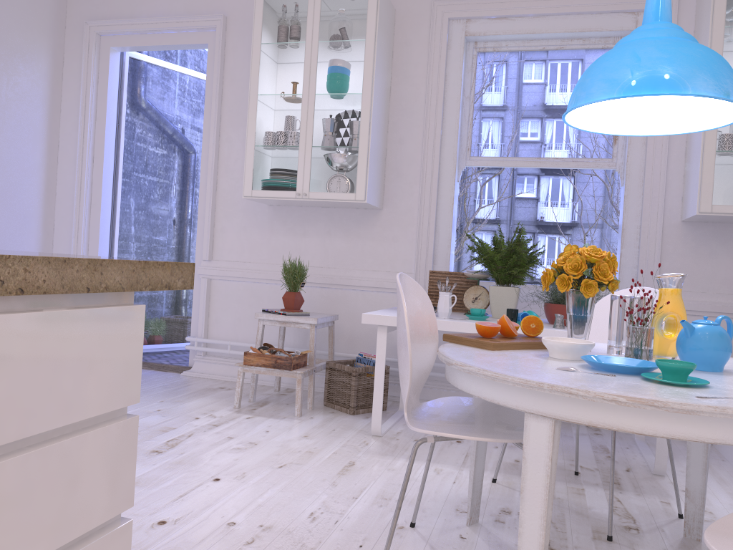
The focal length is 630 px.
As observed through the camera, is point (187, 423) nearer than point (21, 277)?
No

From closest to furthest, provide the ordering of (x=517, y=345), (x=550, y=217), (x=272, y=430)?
(x=517, y=345) < (x=272, y=430) < (x=550, y=217)

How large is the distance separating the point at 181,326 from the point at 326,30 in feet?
9.53

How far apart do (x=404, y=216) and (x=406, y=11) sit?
1.34 m

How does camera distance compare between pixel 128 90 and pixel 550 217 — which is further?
pixel 550 217

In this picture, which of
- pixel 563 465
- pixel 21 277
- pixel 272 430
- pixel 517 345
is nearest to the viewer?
pixel 21 277

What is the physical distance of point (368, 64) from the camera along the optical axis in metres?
3.80

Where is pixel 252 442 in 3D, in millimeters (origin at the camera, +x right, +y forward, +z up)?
(-534, 2968, -781)

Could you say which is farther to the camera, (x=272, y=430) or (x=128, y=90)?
(x=128, y=90)

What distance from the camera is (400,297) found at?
1.70 m

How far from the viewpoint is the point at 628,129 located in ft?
7.85

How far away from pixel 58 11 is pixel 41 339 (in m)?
4.93

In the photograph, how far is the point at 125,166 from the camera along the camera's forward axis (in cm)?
506

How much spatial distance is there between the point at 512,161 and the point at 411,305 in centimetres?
243

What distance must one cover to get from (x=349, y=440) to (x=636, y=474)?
4.35 ft

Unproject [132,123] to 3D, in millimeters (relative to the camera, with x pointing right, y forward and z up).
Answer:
(-1873, 5087, 1213)

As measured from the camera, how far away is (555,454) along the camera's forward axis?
1.39 metres

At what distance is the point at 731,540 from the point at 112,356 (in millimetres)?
1024

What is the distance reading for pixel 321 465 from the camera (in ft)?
8.81

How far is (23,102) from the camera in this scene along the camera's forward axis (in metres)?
4.53

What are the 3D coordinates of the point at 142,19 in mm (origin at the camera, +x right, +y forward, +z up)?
(-1639, 4636, 1864)

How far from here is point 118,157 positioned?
5.01 metres

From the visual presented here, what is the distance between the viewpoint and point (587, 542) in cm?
208
